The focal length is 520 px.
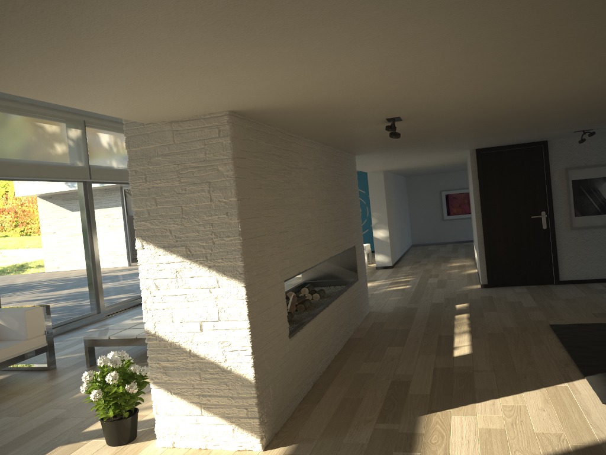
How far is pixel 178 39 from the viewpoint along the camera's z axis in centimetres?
172

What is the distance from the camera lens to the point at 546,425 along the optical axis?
300 cm

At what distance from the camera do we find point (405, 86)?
110 inches

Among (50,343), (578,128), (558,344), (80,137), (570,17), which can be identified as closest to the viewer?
(570,17)

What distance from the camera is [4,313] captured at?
5.05m

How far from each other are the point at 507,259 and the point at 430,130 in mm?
3377

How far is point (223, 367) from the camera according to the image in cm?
305

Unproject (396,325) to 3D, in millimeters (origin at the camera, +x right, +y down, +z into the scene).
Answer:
(1019, 1137, 5701)

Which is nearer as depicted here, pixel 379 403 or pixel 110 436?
pixel 110 436

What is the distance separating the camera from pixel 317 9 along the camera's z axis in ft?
5.15

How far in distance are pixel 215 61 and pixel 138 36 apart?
391 millimetres

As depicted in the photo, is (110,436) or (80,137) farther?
(80,137)

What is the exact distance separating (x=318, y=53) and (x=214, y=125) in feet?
3.69

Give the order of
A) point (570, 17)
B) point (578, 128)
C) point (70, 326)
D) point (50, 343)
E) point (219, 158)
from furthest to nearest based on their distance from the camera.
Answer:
point (70, 326) > point (578, 128) > point (50, 343) > point (219, 158) > point (570, 17)

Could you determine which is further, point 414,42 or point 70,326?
point 70,326

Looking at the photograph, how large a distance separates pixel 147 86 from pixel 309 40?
31.9 inches

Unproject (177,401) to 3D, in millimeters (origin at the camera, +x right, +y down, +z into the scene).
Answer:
(-755, 1084, 3152)

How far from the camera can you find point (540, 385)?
11.8 ft

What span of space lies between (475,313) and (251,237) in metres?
3.70

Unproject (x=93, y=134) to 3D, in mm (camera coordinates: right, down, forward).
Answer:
(-3180, -1301, 7954)

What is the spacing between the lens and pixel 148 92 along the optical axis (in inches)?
93.2

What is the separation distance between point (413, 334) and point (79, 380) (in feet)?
10.5

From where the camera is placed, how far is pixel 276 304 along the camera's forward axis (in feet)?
11.2
